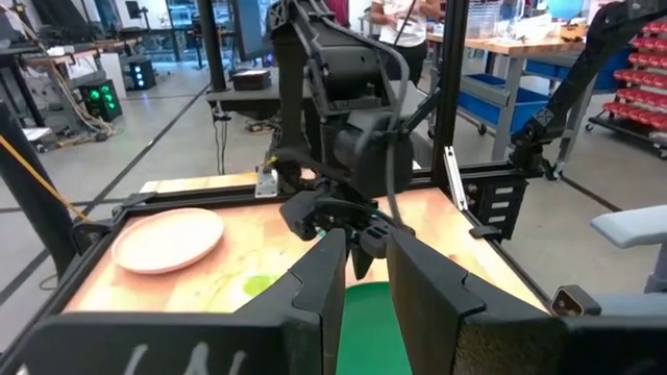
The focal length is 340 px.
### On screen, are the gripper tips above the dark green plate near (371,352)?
yes

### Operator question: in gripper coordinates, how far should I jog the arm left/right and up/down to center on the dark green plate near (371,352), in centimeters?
3.4 to the right and 28.9 down

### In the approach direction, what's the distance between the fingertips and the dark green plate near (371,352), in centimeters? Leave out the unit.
24.0

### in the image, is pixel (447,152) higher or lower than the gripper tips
higher

